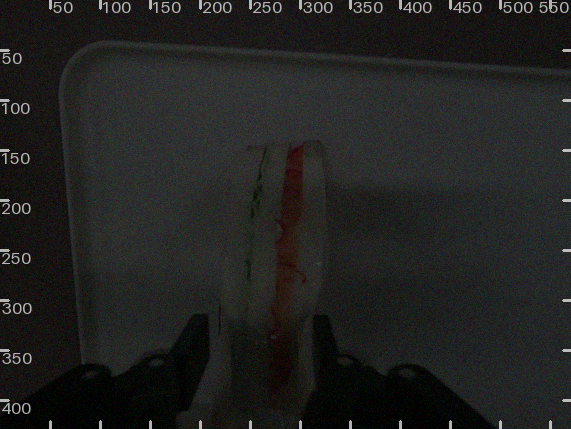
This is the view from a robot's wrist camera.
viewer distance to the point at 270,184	0.176 m.
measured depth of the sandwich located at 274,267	0.155 m.
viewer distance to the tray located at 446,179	0.211 m.
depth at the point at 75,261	0.234 m.
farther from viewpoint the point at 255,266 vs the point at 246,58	The point at 246,58.
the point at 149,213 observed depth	0.228 m.
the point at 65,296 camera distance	0.248 m.
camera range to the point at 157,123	0.214 m.
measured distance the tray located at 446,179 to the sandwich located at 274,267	0.126 m.
